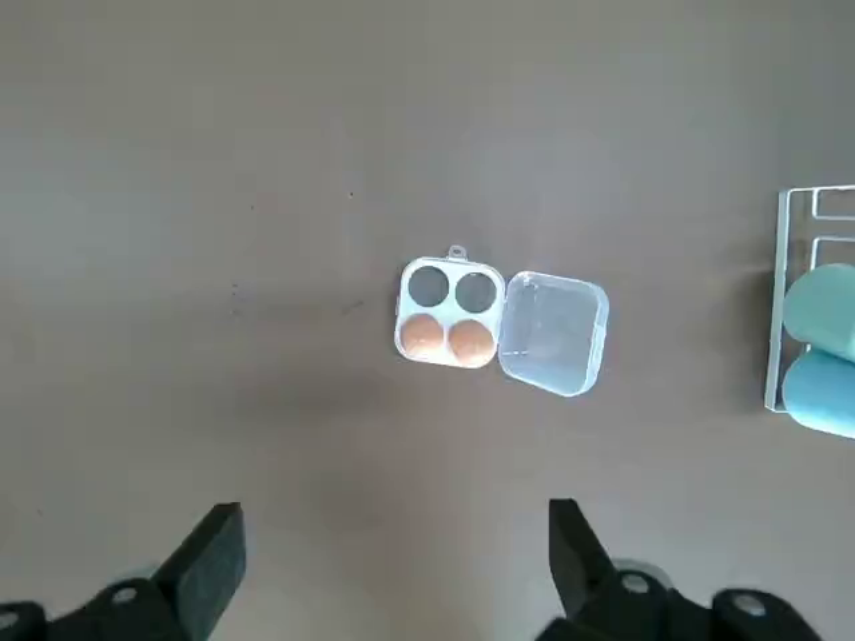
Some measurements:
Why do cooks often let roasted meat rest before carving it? Resting helps the meat hold on to its juices when it is cut.
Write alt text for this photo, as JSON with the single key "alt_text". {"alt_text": "Overhead view of an open four-slot container holding two brown egg-shaped items, with a white wire rack at the right and black gripper jaws at the bottom."}
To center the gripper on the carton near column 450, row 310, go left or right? It's right for the carton near column 450, row 310.
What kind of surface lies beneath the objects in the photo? A plain, smooth greyish surface
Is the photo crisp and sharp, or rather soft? Rather soft
